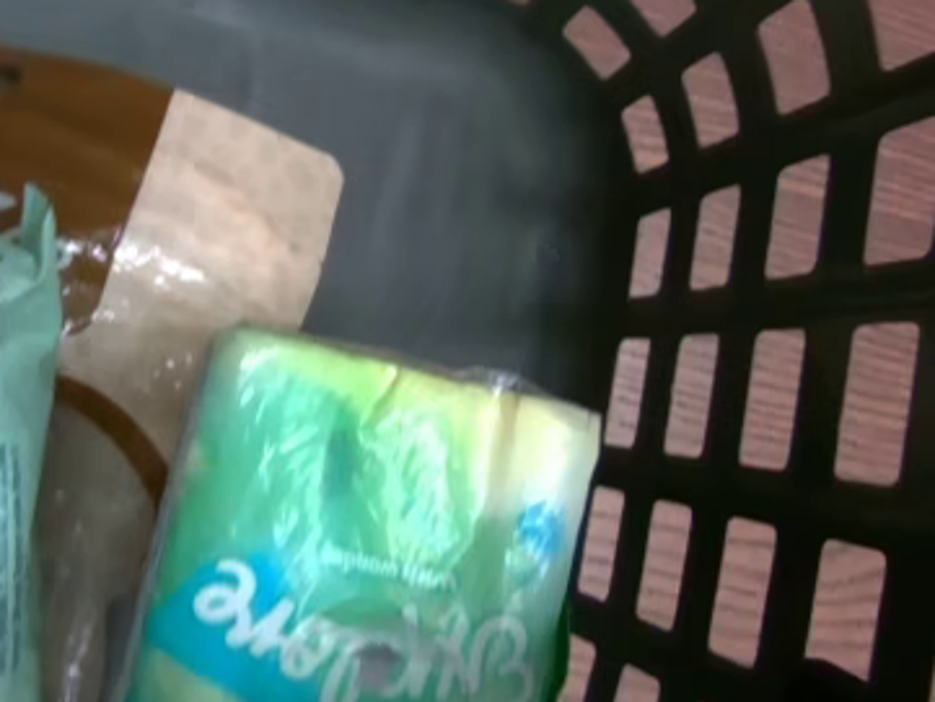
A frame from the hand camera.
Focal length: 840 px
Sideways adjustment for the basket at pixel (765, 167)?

right: 81 mm

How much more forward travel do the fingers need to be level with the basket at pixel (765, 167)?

101 mm

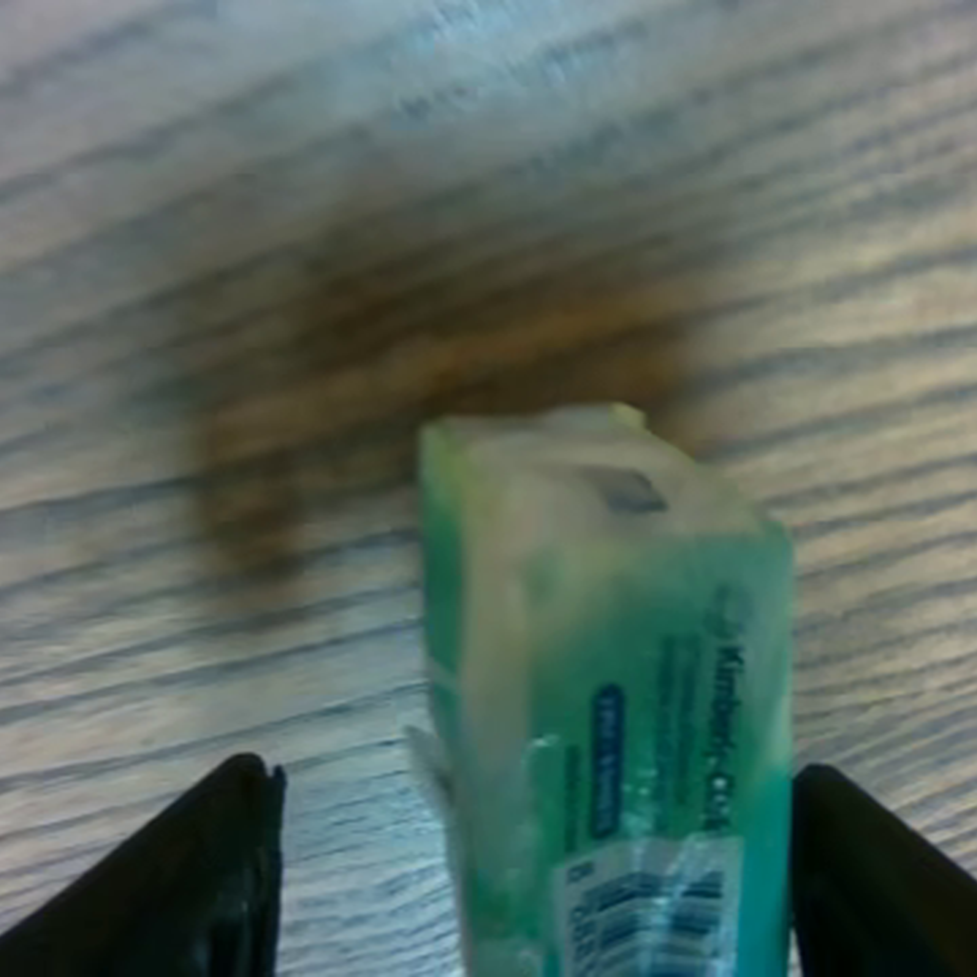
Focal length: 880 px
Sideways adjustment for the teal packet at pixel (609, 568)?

right: 4 mm

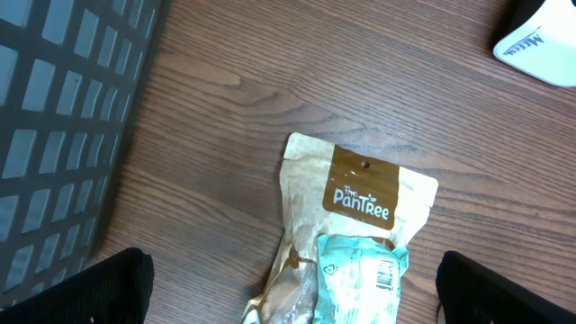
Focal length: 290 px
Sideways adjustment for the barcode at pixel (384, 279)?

right: 78 mm

